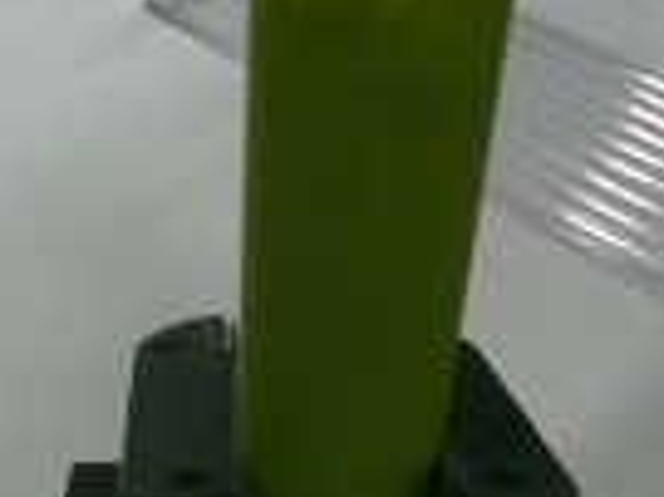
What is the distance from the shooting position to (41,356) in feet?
0.75

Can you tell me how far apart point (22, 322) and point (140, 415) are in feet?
0.52

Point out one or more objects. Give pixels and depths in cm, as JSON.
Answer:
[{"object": "lime-green phone case", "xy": [376, 238], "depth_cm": 7.2}]

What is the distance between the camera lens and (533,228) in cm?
29.1

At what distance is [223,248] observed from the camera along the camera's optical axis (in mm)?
268

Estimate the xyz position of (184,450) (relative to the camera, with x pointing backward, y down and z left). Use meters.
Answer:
(-0.082, 0.016, 0.012)

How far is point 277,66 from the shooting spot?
0.07 m

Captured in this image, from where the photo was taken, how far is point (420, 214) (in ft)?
0.23

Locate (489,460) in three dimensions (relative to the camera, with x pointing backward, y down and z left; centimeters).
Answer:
(-8.2, 1.6, -1.2)

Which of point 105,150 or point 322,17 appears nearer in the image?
point 322,17

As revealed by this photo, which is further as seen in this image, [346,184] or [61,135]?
[61,135]

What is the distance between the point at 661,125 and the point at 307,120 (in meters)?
0.28

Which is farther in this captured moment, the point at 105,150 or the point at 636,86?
the point at 636,86

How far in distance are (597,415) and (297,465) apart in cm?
17.5

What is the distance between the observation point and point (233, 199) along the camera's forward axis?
28.3 centimetres

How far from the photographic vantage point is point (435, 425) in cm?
8.0

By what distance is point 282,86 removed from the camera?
68 millimetres
